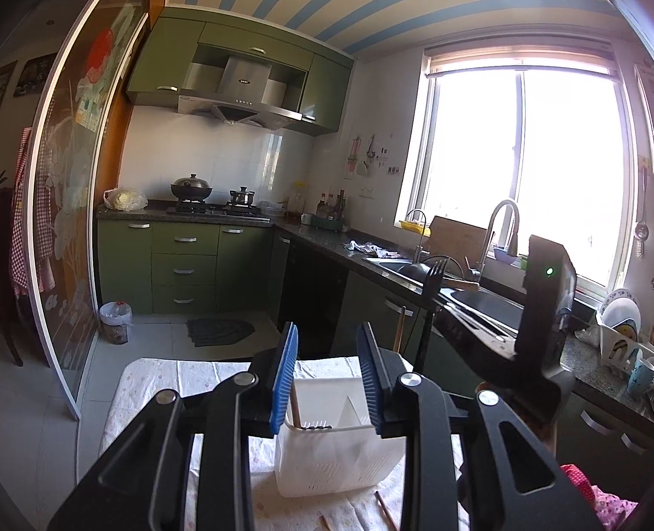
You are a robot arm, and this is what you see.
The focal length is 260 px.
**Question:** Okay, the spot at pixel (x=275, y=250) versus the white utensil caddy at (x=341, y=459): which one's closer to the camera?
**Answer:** white utensil caddy at (x=341, y=459)

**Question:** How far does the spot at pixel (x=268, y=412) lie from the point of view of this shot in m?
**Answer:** 0.07

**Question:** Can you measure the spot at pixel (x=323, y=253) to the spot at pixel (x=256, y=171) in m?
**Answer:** 1.33

